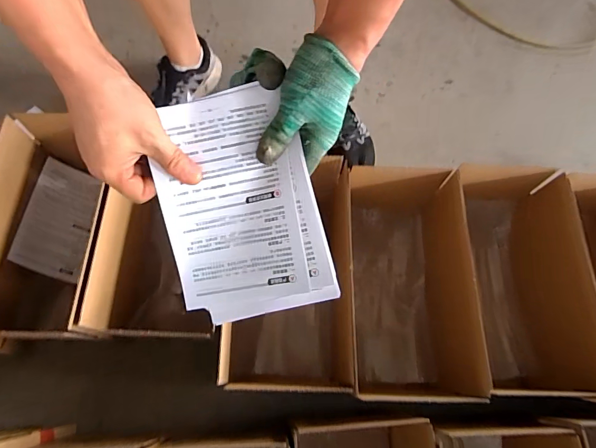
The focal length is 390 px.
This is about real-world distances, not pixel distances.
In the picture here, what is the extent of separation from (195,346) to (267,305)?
0.40 m

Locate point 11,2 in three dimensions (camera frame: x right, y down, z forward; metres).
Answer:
(-0.209, -0.161, 0.284)

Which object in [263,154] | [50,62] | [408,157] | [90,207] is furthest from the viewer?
[408,157]

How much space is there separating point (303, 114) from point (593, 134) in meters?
0.98

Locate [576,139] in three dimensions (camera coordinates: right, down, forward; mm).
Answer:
(698, -211, 979)

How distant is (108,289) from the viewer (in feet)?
1.92

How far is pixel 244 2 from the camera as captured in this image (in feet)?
3.34

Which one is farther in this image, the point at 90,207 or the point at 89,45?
the point at 90,207

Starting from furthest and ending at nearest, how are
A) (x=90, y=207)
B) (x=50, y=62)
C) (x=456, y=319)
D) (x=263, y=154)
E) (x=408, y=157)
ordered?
(x=408, y=157), (x=90, y=207), (x=456, y=319), (x=263, y=154), (x=50, y=62)

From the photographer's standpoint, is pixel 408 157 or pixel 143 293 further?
pixel 408 157

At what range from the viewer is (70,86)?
0.31m

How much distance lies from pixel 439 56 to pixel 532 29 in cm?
31.9

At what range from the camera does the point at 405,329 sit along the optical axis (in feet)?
2.40

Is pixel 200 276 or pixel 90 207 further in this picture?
pixel 90 207

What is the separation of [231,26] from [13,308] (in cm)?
78.8

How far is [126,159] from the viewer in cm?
35.4

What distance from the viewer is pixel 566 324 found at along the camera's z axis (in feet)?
2.04

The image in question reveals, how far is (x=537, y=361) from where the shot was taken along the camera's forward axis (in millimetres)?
673

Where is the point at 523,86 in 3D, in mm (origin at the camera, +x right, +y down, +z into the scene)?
(586, -357, 1013)

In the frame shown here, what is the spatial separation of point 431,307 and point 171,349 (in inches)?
18.76

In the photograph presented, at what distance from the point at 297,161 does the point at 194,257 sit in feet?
0.49

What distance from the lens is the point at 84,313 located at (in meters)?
0.52

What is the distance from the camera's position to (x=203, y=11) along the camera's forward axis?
0.98 metres
